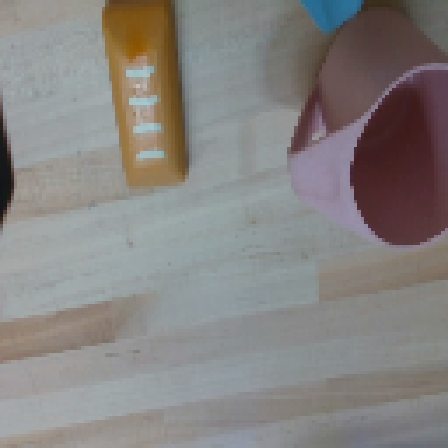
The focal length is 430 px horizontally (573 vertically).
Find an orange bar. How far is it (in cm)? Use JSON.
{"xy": [145, 92], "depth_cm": 28.6}
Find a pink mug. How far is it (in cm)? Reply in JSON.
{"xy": [379, 155], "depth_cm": 31.6}
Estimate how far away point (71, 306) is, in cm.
38.2
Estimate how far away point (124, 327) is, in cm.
39.1
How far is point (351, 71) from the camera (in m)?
0.258
